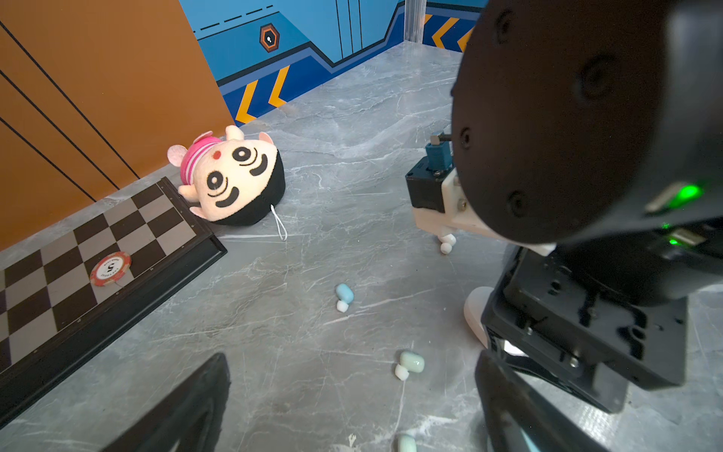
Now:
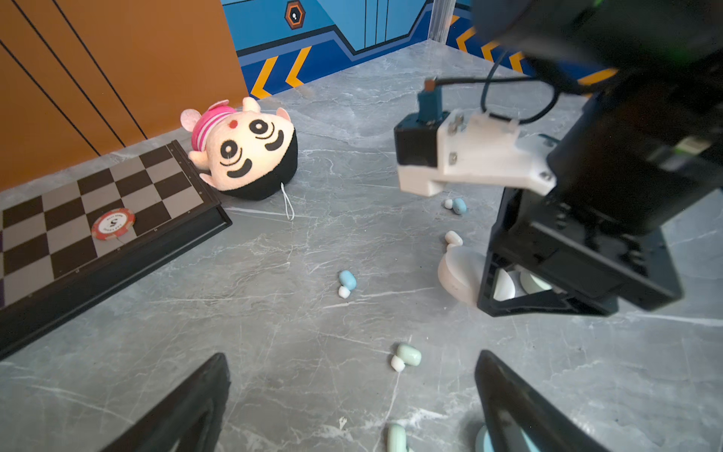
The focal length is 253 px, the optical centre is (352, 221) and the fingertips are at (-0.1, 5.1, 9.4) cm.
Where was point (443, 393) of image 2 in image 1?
[451, 396]
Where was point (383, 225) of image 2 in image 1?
[375, 233]
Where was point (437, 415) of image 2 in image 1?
[446, 420]
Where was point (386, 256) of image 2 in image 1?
[381, 264]
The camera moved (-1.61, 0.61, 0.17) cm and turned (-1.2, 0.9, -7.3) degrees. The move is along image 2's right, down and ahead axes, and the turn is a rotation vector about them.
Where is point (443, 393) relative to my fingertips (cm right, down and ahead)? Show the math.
In image 1: (451, 396)
Lens distortion: small
Corrected for the turn = (451, 396) rotated by (1.2, -0.9, 7.3) degrees = (423, 398)
Disparity in x = 423 - 443 = -20 px
Pixels from centre = 423 - 352 = 71 px
Depth = (focal length * move right - pixels from centre * move ahead) / disparity = (253 * (-1.61) - 71 * 0.17) / (-20) = (-407.33 - 12.07) / (-20) = -419.4 / (-20) = 21.0 cm
Right of the camera ≈ 7.5 cm
Down from the camera ≈ 13.4 cm
From the fingertips = (right, down, depth) - fingertips = (7.5, 13.4, 21.0) - (-0.1, 5.1, 9.4) = (7.6, 8.3, 11.6) cm
Between the fingers? no
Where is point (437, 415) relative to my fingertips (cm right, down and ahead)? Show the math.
In image 1: (446, 420)
Lens distortion: small, but non-square pixels can throw off triangulation
Depth ≈ 20.8 cm
Right of the camera ≈ 7.0 cm
Down from the camera ≈ 14.9 cm
From the fingertips = (right, down, depth) - fingertips = (7.0, 14.9, 20.8) - (-0.1, 5.1, 9.4) = (7.1, 9.8, 11.4) cm
Between the fingers? no
